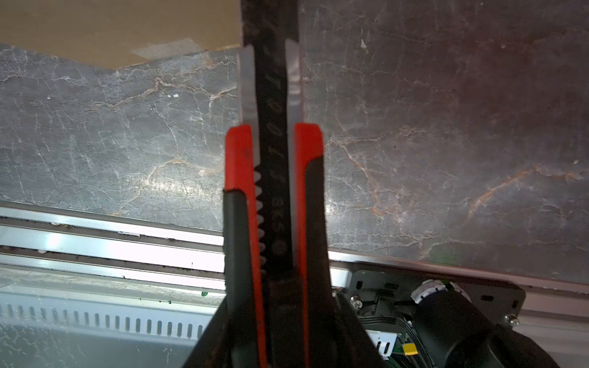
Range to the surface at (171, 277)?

The surface at (171, 277) sits about 25 cm away.

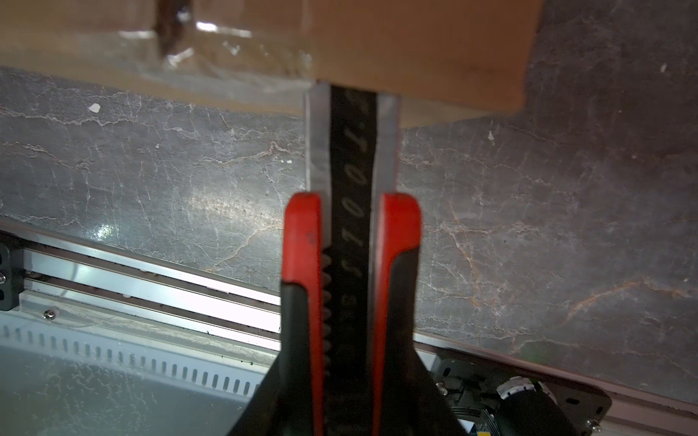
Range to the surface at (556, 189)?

The surface at (556, 189) sits about 23 cm away.

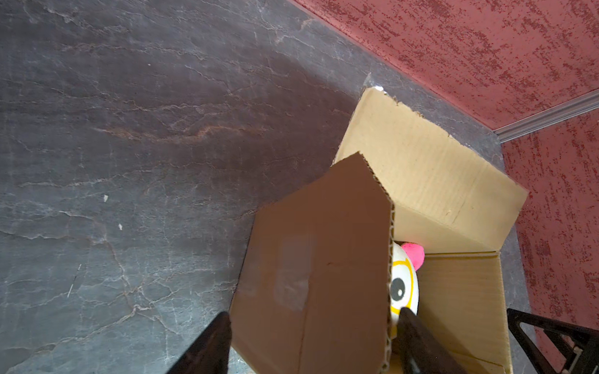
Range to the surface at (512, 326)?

The surface at (512, 326) sits about 25 cm away.

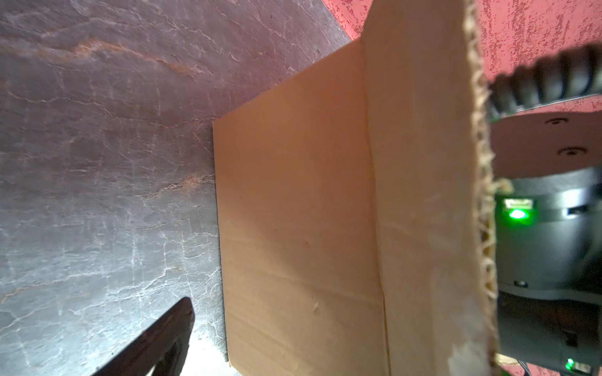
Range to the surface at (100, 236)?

The surface at (100, 236) sits about 15 cm away.

